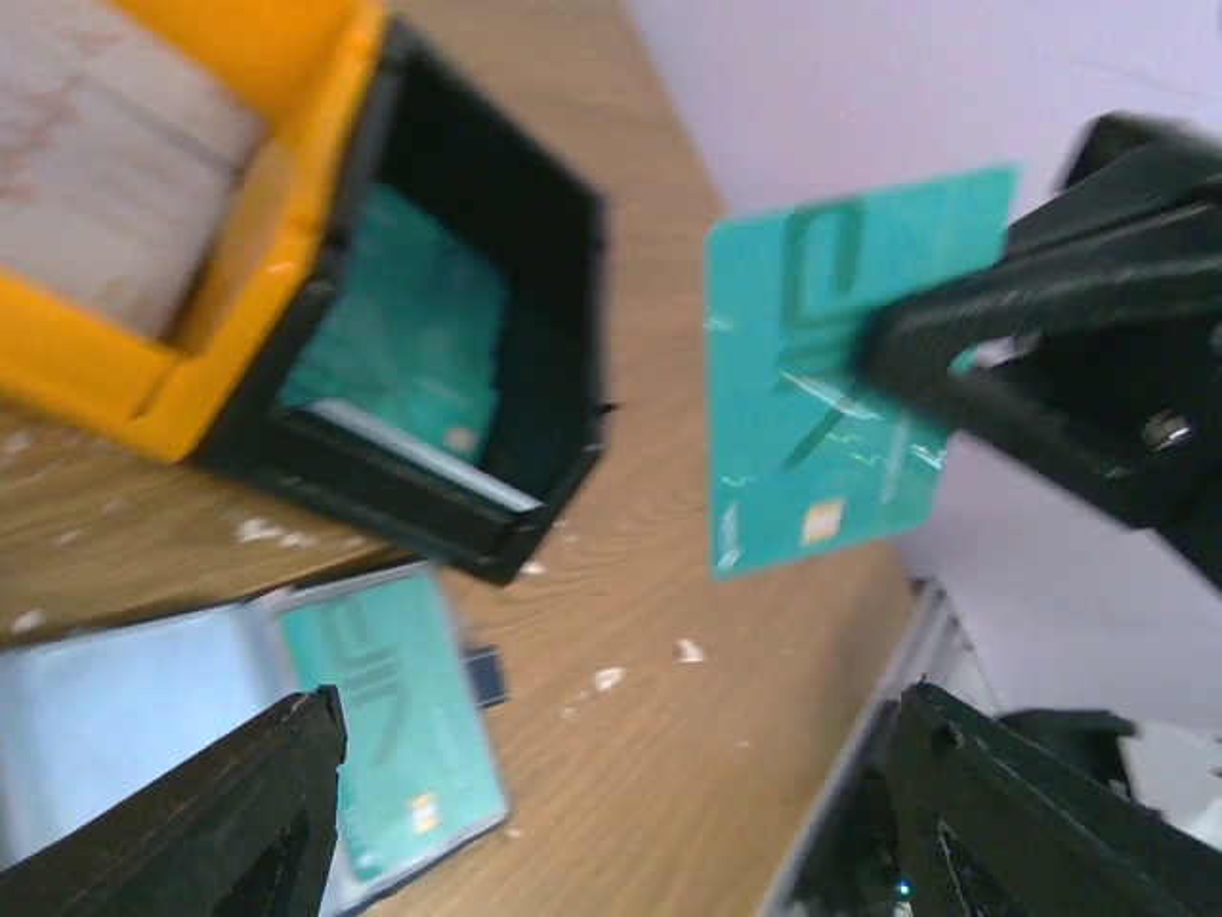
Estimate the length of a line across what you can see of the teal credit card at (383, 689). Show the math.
True span ≈ 9.0 cm
Endpoints: (354, 593), (435, 858)
Span in pixels = √((435 - 354)² + (858 - 593)²) = 277 px
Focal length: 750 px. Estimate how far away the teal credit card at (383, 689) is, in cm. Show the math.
Distance = focal length × true span / span in pixels = 750 × 9.0 / 277 = 24.4 cm
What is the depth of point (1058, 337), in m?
0.157
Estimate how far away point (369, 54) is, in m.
0.259
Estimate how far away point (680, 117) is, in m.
0.673
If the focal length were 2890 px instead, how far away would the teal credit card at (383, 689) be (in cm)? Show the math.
Distance = focal length × true span / span in pixels = 2890 × 9.0 / 277 = 93.9 cm
